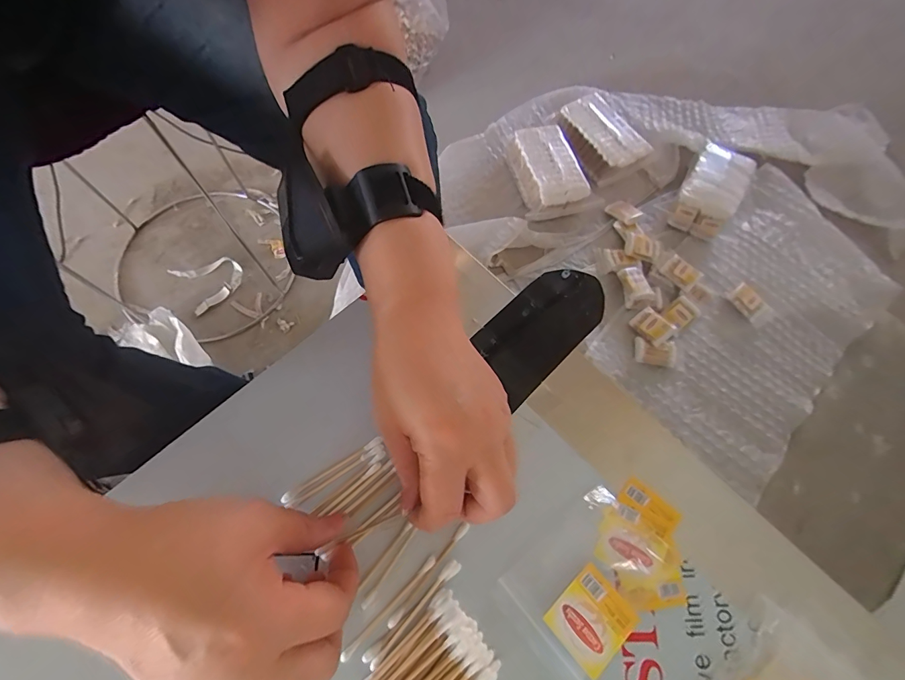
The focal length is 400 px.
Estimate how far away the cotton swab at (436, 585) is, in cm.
23.9
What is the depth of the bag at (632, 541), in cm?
25.6
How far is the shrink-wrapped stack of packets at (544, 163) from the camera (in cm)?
91.2
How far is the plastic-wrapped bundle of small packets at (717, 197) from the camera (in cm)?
93.4
